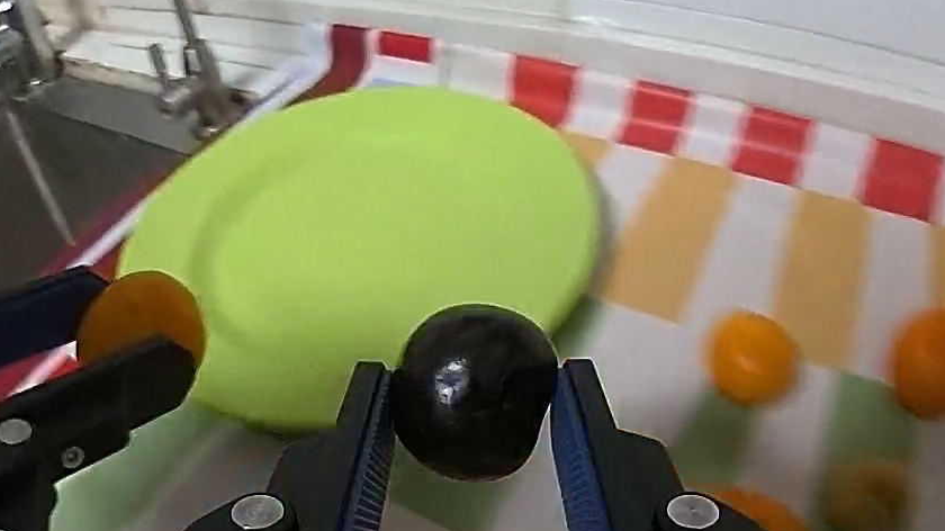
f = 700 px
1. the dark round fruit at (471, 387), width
Around 2.5 centimeters
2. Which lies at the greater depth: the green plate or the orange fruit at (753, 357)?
The green plate
